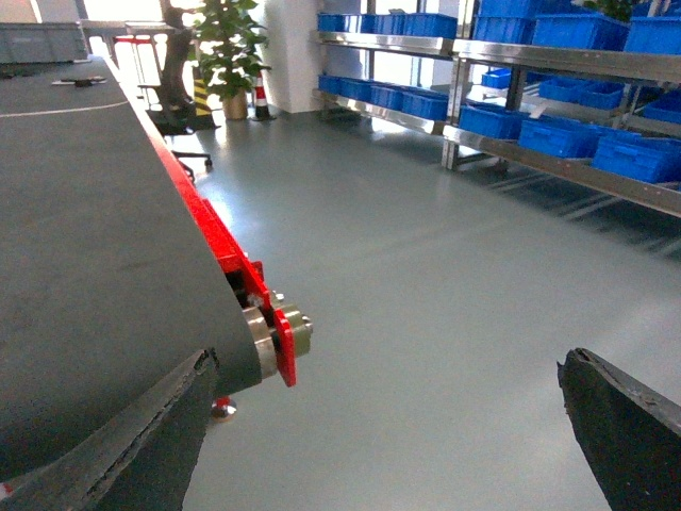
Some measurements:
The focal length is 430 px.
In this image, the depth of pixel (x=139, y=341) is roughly 43.4 centimetres.
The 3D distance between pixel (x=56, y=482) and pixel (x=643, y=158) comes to 260.1 centimetres.
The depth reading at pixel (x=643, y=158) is 210.3 centimetres.
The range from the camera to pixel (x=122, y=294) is 49.9 centimetres.
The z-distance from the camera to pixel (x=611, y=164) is 223.0 centimetres.
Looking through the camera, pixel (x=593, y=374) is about 8.8 centimetres away.
